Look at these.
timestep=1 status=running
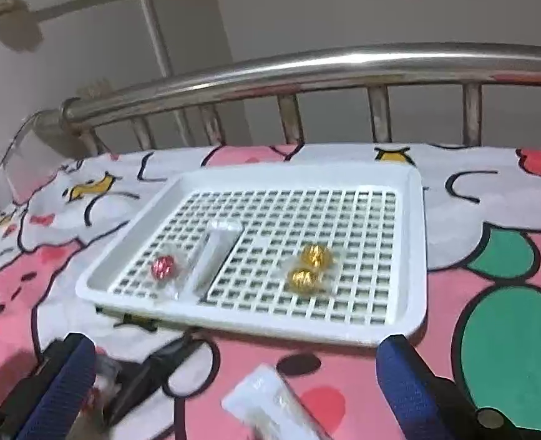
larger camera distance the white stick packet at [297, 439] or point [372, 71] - Point [372, 71]
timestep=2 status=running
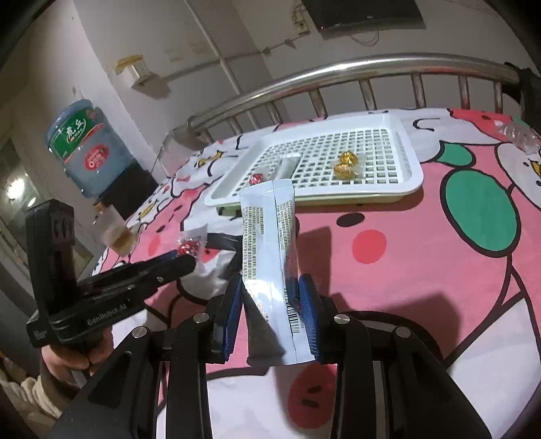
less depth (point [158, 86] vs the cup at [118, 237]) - The cup at [118, 237]
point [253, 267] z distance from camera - 11.8cm
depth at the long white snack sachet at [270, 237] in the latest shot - 12.8cm
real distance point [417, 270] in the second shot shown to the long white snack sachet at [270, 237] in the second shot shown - 13.4cm
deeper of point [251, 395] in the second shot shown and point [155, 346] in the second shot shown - Point [251, 395] in the second shot shown
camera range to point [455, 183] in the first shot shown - 42.2cm
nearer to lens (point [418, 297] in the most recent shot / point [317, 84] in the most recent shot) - Point [418, 297] in the most recent shot
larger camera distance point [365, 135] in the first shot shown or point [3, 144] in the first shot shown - Point [365, 135] in the first shot shown
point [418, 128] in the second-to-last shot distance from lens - 149.4cm
